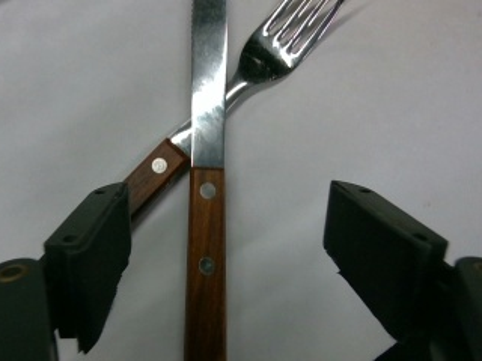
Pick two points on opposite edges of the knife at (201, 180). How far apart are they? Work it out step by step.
Real size ≈ 1.3 cm
Opposite edges: (189, 180), (222, 180)
Size in pixels = 222 - 189 = 33 px
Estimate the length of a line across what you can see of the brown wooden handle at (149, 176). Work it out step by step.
Real size ≈ 1.4 cm
Opposite edges: (138, 165), (164, 190)
Size in pixels = √((164 - 138)² + (190 - 165)²) = 36 px
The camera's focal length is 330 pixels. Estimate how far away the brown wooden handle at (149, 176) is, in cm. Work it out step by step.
Distance = focal length · real size / size in pixels = 330 · 1.4 / 36 = 12.8 cm
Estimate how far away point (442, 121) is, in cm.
14.0
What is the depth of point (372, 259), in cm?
7.6
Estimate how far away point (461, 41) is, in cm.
14.5
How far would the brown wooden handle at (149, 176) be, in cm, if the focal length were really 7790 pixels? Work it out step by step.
Distance = focal length · real size / size in pixels = 7790 · 1.4 / 36 = 302.9 cm
